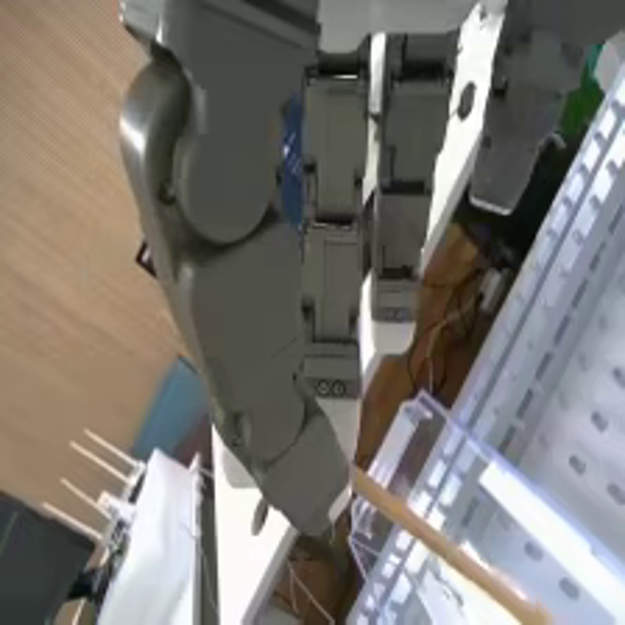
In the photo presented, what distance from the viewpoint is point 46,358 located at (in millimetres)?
2353

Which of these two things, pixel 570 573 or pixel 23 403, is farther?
pixel 23 403

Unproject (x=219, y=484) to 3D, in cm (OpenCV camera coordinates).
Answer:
(-25.3, 33.9, 98.9)

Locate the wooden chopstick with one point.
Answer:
(433, 539)

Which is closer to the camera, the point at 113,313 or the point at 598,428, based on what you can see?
the point at 598,428

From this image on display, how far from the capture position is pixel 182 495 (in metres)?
1.105

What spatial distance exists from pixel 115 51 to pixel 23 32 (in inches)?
17.85

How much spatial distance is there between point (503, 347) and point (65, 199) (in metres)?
2.612

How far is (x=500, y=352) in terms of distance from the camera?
31.2 cm

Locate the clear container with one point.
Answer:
(394,450)

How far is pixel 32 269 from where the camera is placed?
227.1 centimetres

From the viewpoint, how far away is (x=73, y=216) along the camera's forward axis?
2.289 m

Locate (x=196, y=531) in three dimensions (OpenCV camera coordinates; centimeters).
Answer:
(-31.6, 43.9, 100.4)

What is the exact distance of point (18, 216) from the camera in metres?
2.212

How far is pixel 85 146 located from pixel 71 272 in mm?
577

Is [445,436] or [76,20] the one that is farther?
[76,20]

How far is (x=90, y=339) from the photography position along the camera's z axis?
240.7 centimetres

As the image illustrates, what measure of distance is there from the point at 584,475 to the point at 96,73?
2.697 m

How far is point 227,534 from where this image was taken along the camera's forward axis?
80.4cm
